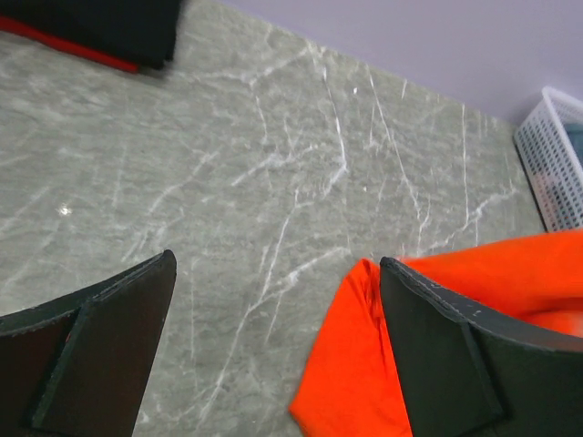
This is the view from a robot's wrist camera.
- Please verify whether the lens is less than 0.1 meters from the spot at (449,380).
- yes
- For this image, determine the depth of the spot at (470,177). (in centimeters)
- ~63.6 centimeters
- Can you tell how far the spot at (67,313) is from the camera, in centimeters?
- ~8.3 centimeters
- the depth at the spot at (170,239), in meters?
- ~0.367 meters
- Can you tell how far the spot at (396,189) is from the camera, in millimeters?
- ~541 millimeters
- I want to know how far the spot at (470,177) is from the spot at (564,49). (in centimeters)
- ~29.1 centimeters
